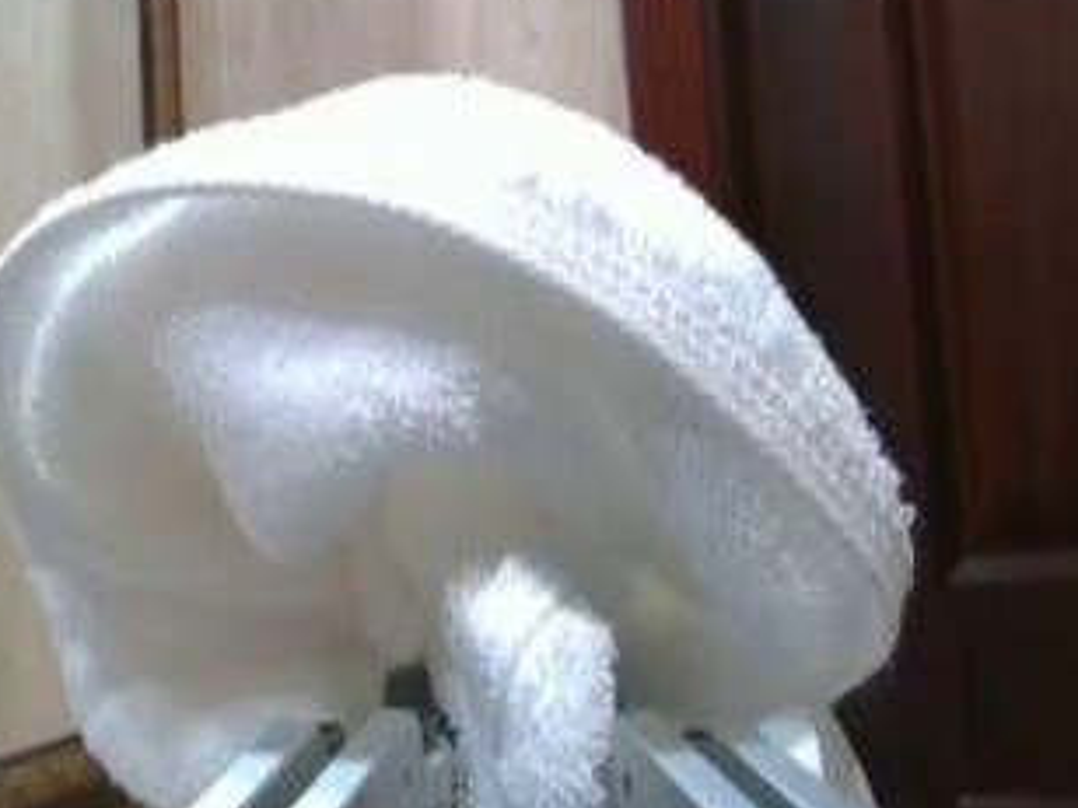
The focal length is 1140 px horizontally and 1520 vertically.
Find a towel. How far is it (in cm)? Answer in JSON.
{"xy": [390, 372], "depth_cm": 17.2}
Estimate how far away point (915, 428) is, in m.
0.901
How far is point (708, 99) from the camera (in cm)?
87.7
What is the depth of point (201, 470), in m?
0.189
